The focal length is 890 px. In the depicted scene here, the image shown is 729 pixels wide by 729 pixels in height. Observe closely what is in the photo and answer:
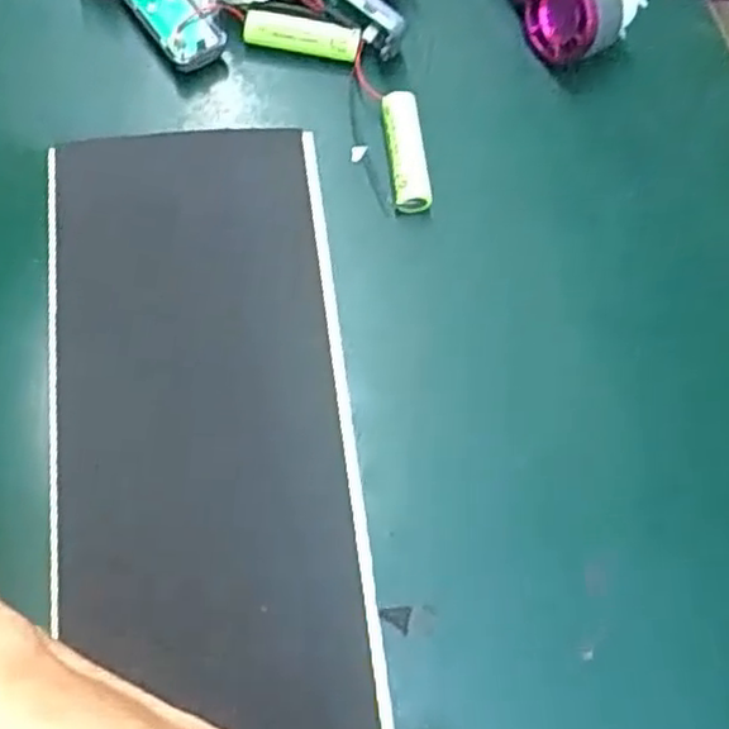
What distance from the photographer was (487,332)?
35.5 centimetres

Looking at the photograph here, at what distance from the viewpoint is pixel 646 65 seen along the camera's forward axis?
0.392 meters

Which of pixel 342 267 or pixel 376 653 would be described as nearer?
pixel 376 653

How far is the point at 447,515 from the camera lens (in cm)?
32.5

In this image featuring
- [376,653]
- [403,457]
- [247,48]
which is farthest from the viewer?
[247,48]

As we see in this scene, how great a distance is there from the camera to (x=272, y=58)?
38.0cm

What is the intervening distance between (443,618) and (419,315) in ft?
0.368

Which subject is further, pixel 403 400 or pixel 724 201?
pixel 724 201

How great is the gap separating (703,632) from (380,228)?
0.183m

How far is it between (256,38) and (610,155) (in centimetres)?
16.0

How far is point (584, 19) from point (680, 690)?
25.4 centimetres

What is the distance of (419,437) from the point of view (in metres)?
0.335

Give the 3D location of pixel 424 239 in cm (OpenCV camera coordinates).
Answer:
(2.4, -5.1, 36.4)

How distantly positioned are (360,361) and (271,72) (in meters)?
0.137

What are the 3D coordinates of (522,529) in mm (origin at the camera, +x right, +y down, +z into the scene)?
(55, 57, 325)

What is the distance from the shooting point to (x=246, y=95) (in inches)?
14.65

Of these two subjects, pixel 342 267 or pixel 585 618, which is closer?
pixel 585 618

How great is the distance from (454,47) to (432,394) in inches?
6.28

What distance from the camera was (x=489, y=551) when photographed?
321mm

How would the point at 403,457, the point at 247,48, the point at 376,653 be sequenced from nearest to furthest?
the point at 376,653, the point at 403,457, the point at 247,48

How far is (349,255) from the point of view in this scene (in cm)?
35.5

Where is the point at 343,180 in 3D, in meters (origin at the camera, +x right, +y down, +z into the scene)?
(-0.009, -0.077, 0.365)

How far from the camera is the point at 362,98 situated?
37.4 cm
